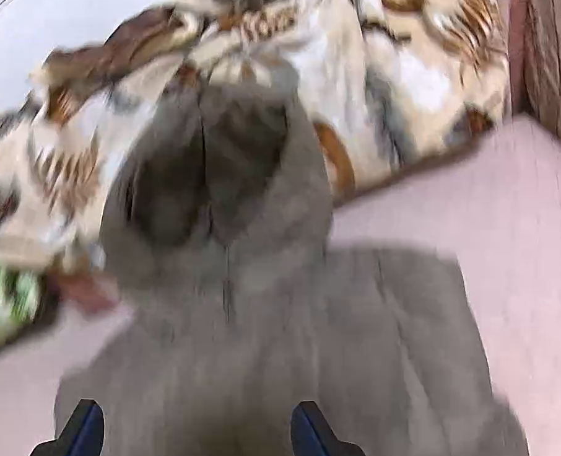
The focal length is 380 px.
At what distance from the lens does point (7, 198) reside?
0.451 m

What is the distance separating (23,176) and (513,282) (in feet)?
2.104

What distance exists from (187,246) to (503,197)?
1.373ft

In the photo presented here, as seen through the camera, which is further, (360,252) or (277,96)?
(360,252)

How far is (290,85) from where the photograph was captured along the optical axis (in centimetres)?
45.6

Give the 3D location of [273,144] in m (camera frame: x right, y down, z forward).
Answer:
(-0.004, -0.083, 0.377)

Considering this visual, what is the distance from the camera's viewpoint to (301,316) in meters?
0.385

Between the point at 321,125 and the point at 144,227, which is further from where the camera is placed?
the point at 321,125

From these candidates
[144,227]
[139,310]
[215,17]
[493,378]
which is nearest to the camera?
[493,378]

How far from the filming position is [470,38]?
1.441ft

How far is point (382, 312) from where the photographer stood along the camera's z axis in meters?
0.343

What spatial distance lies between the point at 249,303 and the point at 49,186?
1.033 feet

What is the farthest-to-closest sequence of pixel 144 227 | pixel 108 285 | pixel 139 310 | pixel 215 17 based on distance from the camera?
pixel 108 285 → pixel 215 17 → pixel 139 310 → pixel 144 227

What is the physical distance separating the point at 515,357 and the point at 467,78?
34.5 cm

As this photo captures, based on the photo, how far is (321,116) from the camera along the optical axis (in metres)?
0.456

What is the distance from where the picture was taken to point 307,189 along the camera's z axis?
15.64 inches

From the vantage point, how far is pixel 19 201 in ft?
1.456

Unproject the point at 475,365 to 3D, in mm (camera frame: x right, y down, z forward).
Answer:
(173, 105, 283)

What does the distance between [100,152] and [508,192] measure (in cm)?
55.8

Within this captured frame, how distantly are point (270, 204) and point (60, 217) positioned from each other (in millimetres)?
287

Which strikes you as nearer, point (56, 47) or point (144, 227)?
point (144, 227)

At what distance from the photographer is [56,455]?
0.065m

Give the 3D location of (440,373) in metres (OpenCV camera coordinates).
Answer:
(0.142, 0.113, 0.288)
